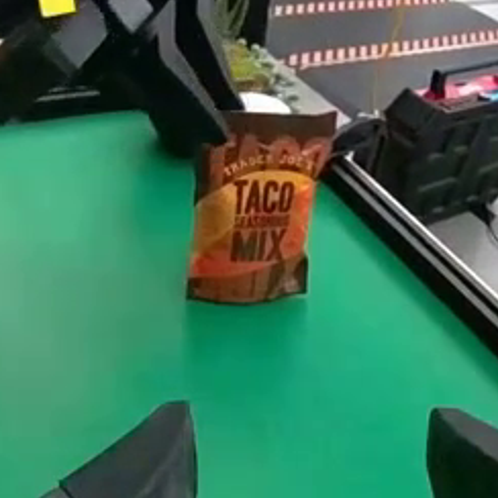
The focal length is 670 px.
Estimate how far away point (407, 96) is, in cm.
190.3
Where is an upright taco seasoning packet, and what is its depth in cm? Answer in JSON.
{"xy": [256, 211], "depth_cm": 37.4}
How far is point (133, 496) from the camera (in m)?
0.07
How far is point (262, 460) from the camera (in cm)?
34.1
